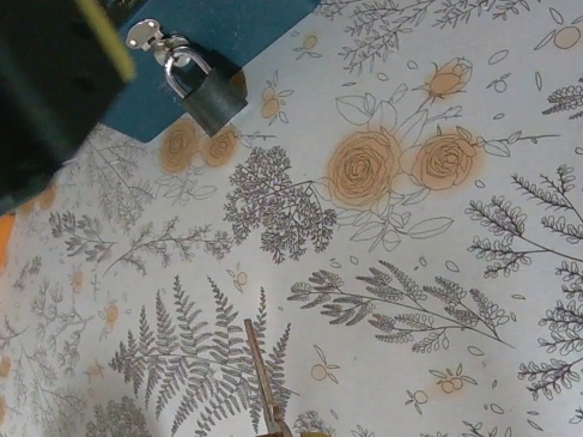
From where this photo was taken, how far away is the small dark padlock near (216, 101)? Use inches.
10.9
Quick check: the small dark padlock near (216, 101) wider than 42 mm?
no
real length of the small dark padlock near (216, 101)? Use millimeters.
50
